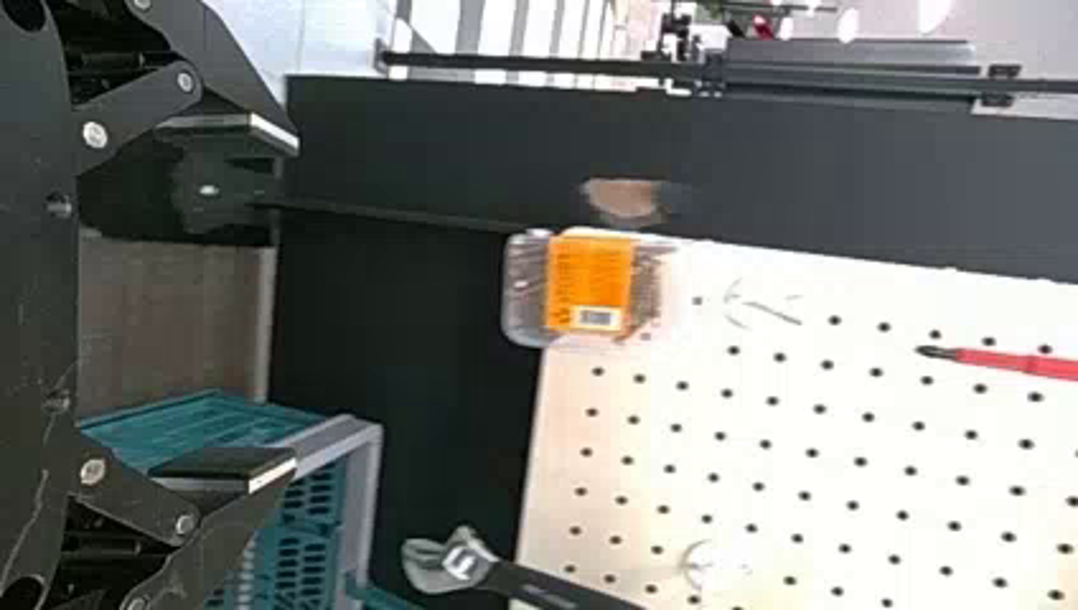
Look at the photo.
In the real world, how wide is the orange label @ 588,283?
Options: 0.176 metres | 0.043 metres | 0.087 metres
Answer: 0.043 metres
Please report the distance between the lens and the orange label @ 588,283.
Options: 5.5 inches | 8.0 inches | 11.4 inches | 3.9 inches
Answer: 11.4 inches
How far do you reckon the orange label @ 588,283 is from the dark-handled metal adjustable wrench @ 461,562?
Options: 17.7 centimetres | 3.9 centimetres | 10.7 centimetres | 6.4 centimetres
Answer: 17.7 centimetres
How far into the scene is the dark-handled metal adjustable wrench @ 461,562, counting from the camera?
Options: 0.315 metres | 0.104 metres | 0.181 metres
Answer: 0.315 metres
